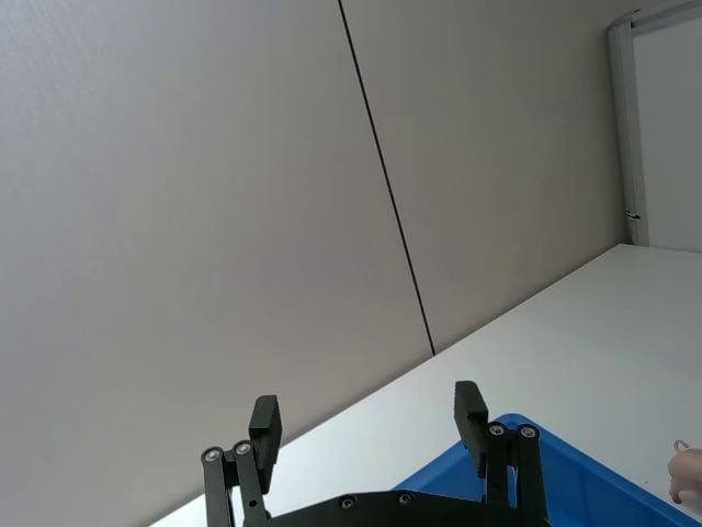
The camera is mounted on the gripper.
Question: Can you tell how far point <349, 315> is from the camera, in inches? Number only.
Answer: 21.3

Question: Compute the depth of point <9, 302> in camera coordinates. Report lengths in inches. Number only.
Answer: 14.9

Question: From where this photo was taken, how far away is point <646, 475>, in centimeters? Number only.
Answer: 35.2

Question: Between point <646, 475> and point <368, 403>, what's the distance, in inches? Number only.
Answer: 11.6

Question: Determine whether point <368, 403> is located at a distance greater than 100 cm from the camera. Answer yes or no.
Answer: no

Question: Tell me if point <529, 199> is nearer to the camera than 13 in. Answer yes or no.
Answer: no

